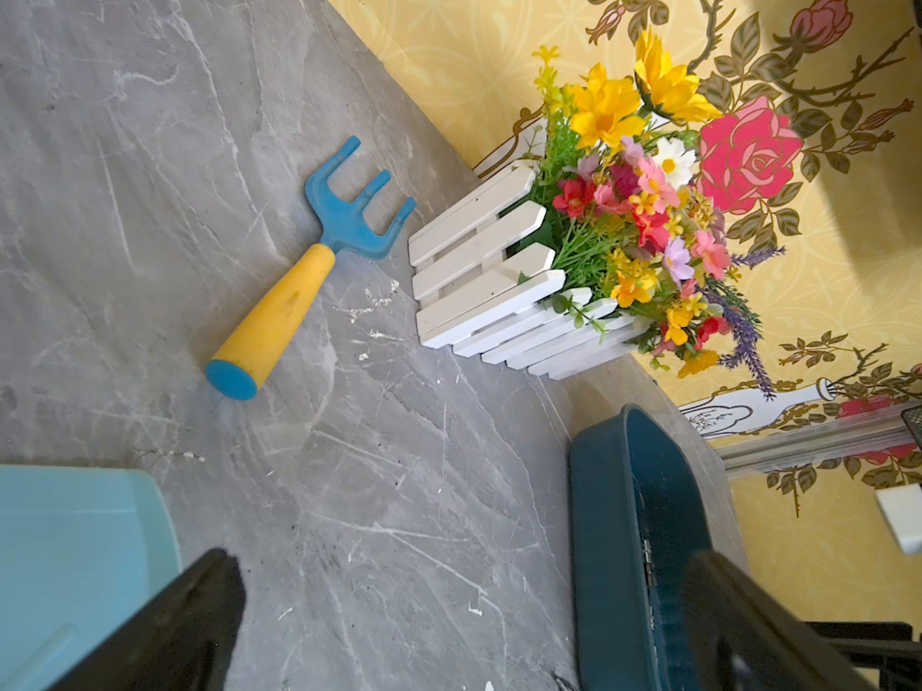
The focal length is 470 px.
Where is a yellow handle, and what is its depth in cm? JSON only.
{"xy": [244, 361], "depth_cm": 21.4}
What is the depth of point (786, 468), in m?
0.837
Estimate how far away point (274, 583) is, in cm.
21.1
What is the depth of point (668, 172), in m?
0.300
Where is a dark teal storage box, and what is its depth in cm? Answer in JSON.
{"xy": [635, 671], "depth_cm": 30.2}
